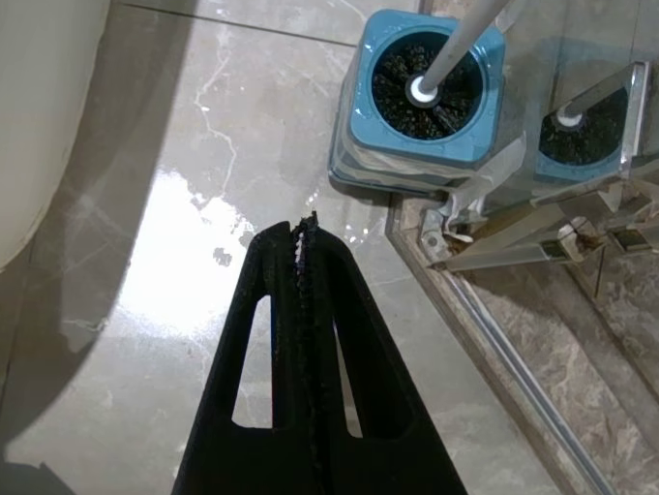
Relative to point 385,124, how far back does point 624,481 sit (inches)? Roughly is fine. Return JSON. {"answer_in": 6}
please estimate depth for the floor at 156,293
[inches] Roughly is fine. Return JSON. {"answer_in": 23}
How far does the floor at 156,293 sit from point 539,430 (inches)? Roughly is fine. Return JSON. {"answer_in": 15}
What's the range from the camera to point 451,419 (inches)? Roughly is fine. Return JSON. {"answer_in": 23}
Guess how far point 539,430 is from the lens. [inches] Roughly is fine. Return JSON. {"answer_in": 23}
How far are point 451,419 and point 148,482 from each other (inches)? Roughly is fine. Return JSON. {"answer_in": 12}
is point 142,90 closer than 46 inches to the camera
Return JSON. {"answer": true}
